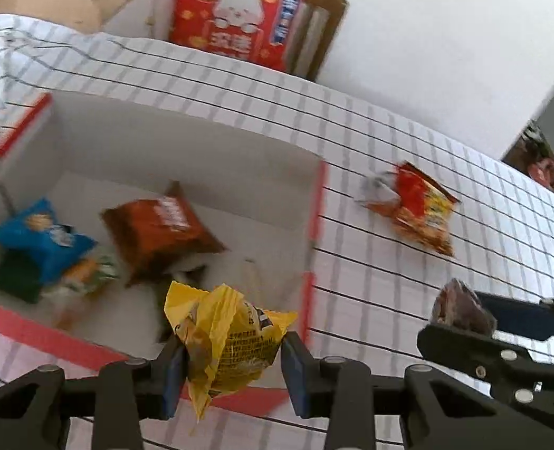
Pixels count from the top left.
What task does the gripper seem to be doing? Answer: Moving crumpled wrappers into or out of a box
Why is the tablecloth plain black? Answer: It isn't; it's white with a dark grid and printed pattern
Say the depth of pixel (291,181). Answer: The camera is 374 mm from pixel (291,181).
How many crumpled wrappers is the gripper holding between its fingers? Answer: One
